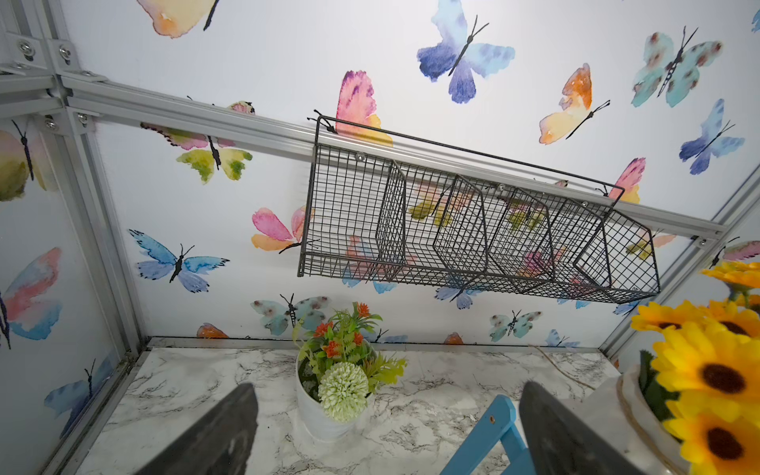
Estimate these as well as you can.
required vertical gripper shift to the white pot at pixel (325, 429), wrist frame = down 32.4 cm
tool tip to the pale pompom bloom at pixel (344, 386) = 27.1 cm
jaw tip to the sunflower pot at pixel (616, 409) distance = 19.4 cm
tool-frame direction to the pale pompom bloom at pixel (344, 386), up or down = down
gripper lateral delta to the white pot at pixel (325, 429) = left 8.6 cm
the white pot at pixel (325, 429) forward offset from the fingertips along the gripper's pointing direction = 17.3 cm
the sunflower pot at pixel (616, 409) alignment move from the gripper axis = right 16.2 cm; down 9.3 cm
